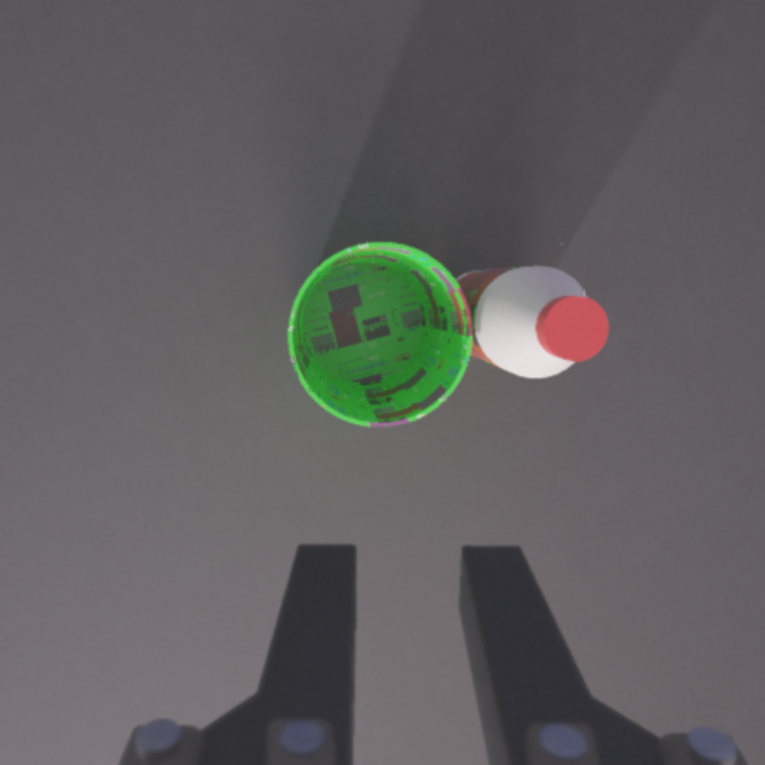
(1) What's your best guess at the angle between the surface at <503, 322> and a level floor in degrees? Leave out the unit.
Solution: 66
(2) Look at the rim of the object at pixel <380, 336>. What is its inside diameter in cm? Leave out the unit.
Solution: 9
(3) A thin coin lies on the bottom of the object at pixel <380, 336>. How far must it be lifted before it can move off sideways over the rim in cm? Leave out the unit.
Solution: 13
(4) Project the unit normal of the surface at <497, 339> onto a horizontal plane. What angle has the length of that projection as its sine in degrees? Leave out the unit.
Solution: 67
